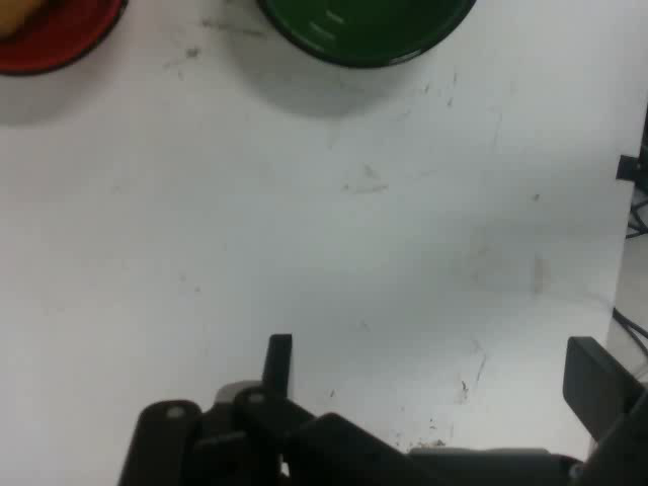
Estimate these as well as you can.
Query: Depth of the green bowl at (363, 29) from the viewer (cm)?
Result: 43.7 cm
Query: What's the camera depth reading for the spot at pixel (492, 345) (cm)?
Result: 48.5 cm
Query: In this image, is the spot at pixel (566, 74) over 20 cm away from the camera? Return a boolean.
Result: True
Query: quick q: the spot at pixel (482, 406) under 20 cm from the cam? Return a boolean.
Result: False
Query: How far is it from the spot at pixel (482, 406) over to the white table at (335, 263) (cm)?
Result: 16.5 cm
